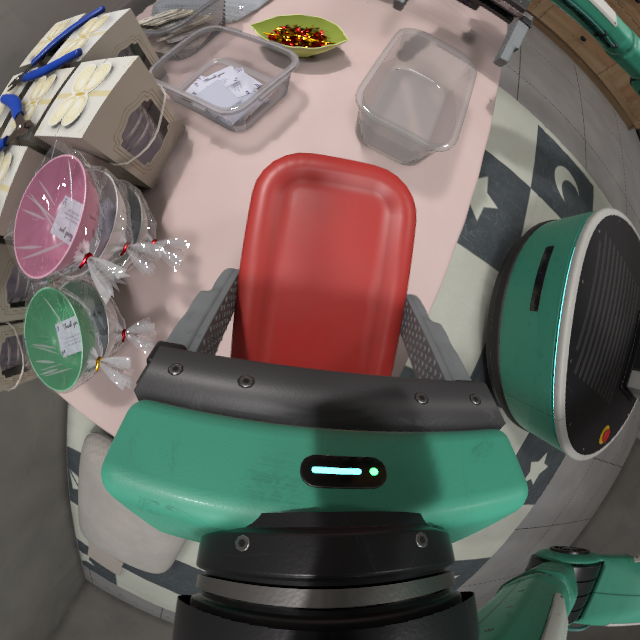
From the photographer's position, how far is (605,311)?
0.322 metres

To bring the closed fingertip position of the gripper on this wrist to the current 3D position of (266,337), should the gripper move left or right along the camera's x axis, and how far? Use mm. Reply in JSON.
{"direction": "left", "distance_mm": 32}

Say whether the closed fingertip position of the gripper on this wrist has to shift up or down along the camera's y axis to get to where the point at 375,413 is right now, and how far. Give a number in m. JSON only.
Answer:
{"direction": "down", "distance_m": 0.040}

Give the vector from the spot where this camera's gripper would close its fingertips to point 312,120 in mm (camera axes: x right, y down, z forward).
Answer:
(-8, -177, 55)

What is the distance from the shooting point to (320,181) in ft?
0.479

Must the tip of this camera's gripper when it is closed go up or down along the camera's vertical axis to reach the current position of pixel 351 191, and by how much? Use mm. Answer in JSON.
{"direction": "up", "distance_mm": 60}

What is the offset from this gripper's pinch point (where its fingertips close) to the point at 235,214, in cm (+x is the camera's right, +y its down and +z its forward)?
(-7.5, -7.7, 5.8)

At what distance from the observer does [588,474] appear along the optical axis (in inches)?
29.15

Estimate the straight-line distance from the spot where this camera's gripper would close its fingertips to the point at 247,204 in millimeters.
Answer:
122

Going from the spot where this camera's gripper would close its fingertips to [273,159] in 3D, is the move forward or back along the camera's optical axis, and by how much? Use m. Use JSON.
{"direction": "forward", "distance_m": 0.055}

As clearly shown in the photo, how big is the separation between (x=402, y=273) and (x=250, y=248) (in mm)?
87

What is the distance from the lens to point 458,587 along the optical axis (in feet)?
2.350

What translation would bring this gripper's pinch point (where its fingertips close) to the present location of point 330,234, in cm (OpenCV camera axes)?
(0.5, -3.3, -1.3)

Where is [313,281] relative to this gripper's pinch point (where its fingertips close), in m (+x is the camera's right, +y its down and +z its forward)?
(-0.005, -0.007, -0.010)

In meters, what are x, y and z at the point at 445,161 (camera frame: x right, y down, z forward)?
(0.129, -0.164, 0.232)

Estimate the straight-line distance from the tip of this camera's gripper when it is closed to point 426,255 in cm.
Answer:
13.1

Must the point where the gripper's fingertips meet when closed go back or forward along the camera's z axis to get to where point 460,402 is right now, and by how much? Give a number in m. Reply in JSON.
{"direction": "back", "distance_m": 0.088}

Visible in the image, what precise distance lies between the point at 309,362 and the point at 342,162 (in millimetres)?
119

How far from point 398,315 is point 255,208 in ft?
0.334

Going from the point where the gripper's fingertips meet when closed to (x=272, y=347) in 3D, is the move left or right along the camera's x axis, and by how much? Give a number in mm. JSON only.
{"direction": "left", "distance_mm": 29}
